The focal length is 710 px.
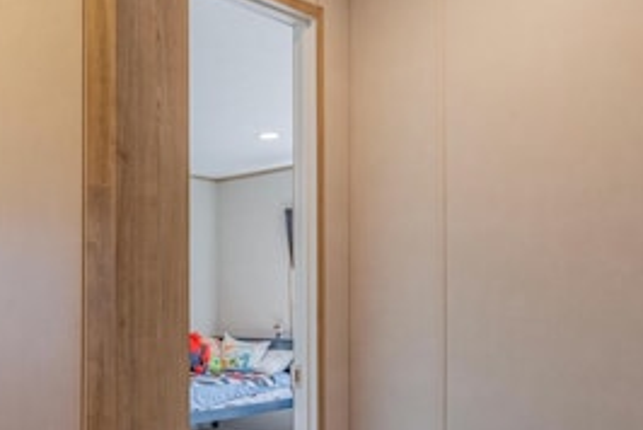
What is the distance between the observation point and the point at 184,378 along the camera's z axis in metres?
1.50

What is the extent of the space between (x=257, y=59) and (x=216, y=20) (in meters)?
0.63

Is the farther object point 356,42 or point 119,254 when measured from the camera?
point 356,42

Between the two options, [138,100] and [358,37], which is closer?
[138,100]

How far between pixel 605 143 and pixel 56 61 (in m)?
1.59

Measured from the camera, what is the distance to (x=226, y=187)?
8114mm

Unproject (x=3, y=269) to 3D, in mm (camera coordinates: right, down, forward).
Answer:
(-786, 125, 1650)

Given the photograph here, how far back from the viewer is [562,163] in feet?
7.92

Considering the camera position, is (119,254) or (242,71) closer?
(119,254)

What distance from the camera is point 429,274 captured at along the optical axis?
8.54 ft

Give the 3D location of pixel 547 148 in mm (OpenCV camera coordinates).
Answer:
(655, -181, 2444)

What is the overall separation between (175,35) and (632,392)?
1.62 metres

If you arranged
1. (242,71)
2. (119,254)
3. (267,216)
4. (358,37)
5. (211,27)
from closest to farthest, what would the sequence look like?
(119,254), (358,37), (211,27), (242,71), (267,216)

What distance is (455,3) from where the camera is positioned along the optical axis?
268 centimetres

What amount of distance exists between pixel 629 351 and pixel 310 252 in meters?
1.02

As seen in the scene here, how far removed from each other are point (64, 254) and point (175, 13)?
1.91 ft

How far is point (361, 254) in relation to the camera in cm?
275

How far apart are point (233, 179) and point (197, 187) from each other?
1.42 feet

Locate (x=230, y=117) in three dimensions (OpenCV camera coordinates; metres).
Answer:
(-0.73, -0.75, 5.68)

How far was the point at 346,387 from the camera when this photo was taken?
2.69m

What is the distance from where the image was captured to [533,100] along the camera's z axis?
2489mm

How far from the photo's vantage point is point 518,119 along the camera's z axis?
250cm

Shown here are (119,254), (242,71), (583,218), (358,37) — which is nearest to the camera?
(119,254)
